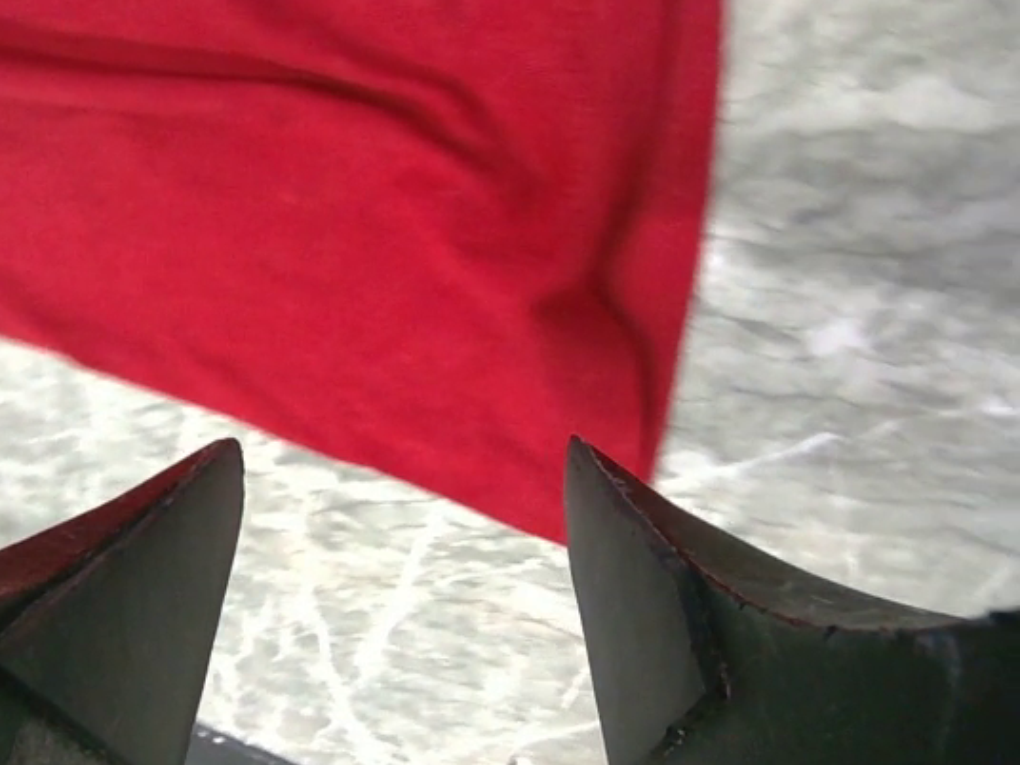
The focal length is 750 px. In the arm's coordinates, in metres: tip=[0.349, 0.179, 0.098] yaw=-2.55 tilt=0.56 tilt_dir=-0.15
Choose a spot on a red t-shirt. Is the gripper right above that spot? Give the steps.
Red t-shirt: at (278, 160)
Going straight down, the gripper lands at: (523, 310)
Gap right in the image: about -0.077 m
Gap up in the image: about 0.035 m
Image right, in the arm's axes = (cos(yaw), sin(yaw)) = (cos(-2.55), sin(-2.55)) = (-0.830, -0.558)
Image up, in the arm's axes = (-sin(yaw), cos(yaw)) = (0.558, -0.830)
Move = gap right * image right + gap up * image up = -0.077 * (-0.830, -0.558) + 0.035 * (0.558, -0.830) = (0.083, 0.014) m
New position = tip + move = (0.349, 0.179) + (0.083, 0.014) = (0.432, 0.193) m
Distance to move = sqrt(0.083^2 + 0.014^2) = 0.084 m
Lined up (within 0.02 m)? 0.084 >= 0.02, so no
